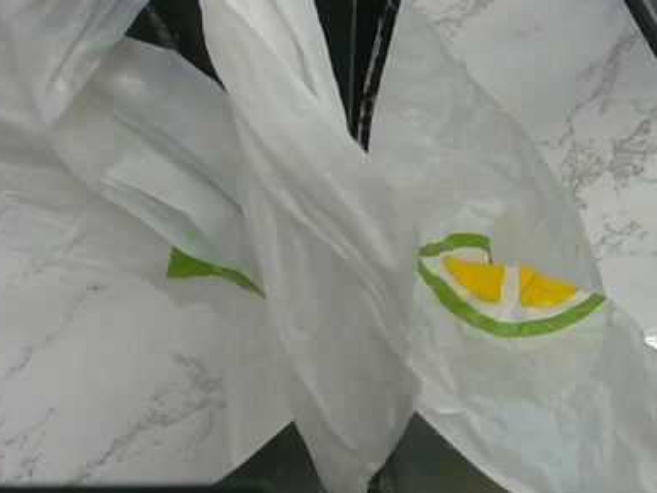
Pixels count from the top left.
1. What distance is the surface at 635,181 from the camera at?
Looks like 397 mm.
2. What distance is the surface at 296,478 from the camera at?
Looks like 82 mm.
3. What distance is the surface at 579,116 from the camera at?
Looks like 425 mm.
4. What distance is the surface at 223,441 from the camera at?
Looks like 397 mm.
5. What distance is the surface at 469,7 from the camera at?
Looks like 482 mm.
